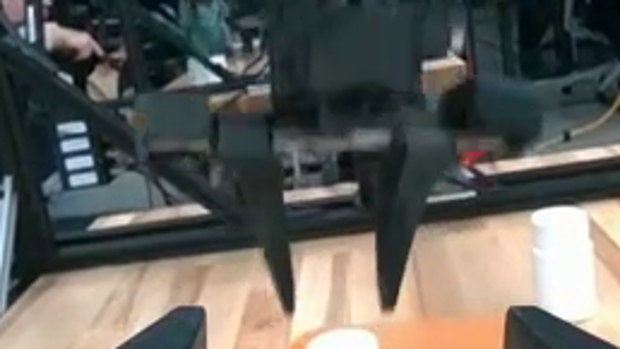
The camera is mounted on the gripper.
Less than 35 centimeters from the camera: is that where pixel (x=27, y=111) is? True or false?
false

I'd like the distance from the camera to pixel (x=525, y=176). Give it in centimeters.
80.2 centimeters

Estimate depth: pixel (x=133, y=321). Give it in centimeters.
64.2 centimeters

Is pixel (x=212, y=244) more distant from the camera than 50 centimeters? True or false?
true

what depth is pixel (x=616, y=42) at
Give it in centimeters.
379.0 centimeters

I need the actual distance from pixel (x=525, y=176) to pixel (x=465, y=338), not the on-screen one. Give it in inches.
17.0 inches

